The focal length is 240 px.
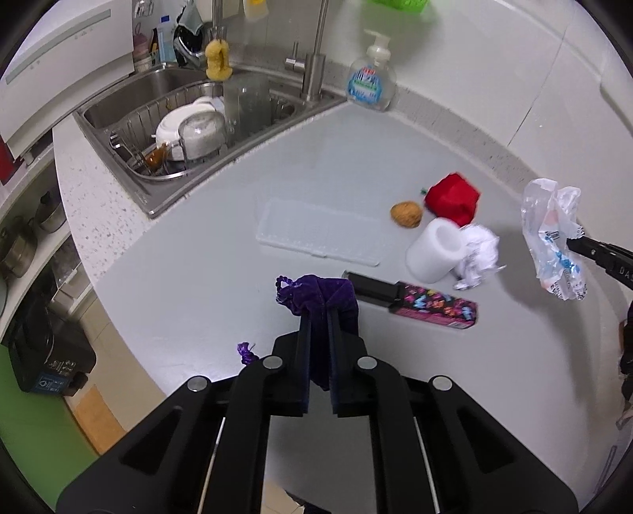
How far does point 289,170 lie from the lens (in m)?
0.262

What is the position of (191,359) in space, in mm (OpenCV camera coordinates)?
(-92, 75, 151)

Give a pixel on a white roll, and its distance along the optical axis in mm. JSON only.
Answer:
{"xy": [435, 251], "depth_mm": 180}

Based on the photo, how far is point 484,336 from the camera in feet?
0.620

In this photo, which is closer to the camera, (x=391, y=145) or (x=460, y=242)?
(x=460, y=242)

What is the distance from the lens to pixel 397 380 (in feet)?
0.210

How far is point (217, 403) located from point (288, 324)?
116mm

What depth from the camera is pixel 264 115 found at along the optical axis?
0.351 metres

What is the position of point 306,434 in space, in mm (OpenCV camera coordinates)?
(-7, 124, 136)

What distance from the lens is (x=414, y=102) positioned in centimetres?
36.5

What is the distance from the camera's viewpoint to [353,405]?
0.201ft

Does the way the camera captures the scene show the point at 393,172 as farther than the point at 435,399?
Yes

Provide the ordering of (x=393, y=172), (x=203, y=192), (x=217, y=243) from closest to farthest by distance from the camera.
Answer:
1. (x=217, y=243)
2. (x=203, y=192)
3. (x=393, y=172)

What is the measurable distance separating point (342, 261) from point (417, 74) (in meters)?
0.393

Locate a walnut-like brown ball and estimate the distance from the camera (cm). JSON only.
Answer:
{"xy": [406, 214], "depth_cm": 23.5}

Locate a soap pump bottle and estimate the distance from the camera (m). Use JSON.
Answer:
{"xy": [371, 79], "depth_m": 0.335}

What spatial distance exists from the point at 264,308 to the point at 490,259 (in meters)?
0.204

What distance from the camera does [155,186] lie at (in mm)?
233

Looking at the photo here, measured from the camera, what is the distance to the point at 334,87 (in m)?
0.423

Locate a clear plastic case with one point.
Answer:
[317, 233]

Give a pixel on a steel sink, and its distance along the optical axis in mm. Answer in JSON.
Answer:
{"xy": [158, 118], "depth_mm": 393}

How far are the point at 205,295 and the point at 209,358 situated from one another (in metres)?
0.050

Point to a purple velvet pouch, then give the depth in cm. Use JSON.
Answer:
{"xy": [317, 293], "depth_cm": 13.0}
